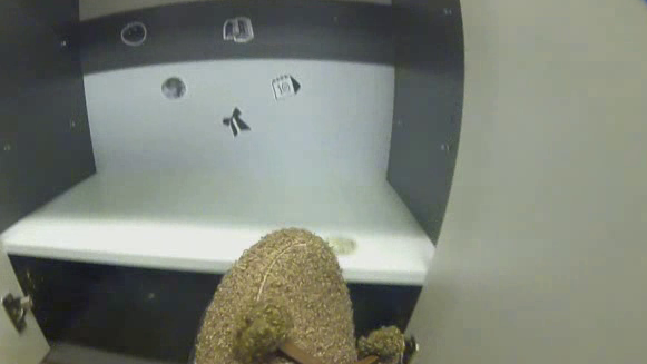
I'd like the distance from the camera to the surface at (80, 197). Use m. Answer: 0.419 meters.
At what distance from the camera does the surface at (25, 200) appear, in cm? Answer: 32.9 centimeters.
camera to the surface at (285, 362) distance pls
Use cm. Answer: 11.1 centimeters.
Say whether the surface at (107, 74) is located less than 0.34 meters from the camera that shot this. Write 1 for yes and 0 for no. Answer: 0
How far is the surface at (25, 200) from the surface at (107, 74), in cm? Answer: 27.5 centimeters.
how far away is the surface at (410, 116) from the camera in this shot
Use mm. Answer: 462 millimeters.
